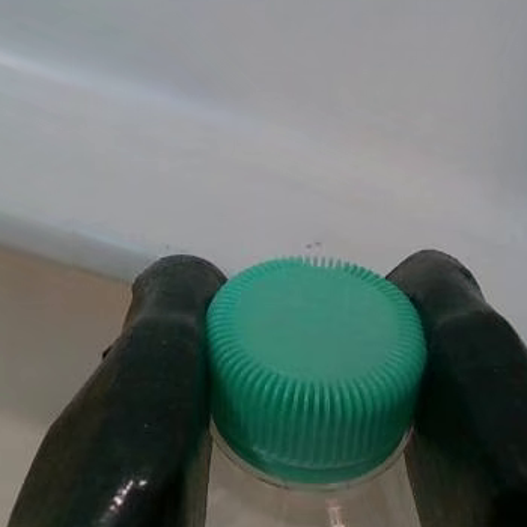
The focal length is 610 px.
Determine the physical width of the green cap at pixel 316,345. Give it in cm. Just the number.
3
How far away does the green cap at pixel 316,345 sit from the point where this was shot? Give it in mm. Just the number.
77
